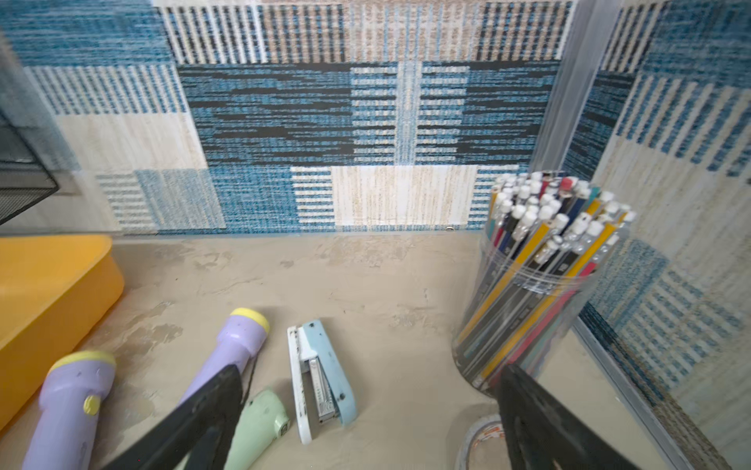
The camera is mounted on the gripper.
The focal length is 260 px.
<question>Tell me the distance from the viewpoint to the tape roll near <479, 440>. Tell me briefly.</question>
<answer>8.8 inches, roughly.</answer>
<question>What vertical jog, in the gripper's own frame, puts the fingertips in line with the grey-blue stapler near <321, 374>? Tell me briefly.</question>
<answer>You'd move 5.4 inches down.</answer>
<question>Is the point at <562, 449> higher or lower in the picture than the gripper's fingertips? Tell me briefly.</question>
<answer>In the picture, the point at <562, 449> appears lower than the gripper's fingertips.</answer>
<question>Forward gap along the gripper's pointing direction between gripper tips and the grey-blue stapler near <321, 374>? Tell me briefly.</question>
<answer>Approx. 4.2 inches.</answer>
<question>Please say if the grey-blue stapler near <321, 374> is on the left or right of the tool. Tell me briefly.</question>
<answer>Looks like left.</answer>
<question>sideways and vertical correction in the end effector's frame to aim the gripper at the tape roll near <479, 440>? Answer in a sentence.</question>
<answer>Move the gripper 3.6 inches to the right and 6.3 inches down.</answer>
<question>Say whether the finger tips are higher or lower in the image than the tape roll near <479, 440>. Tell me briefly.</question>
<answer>The finger tips are higher in the image.</answer>
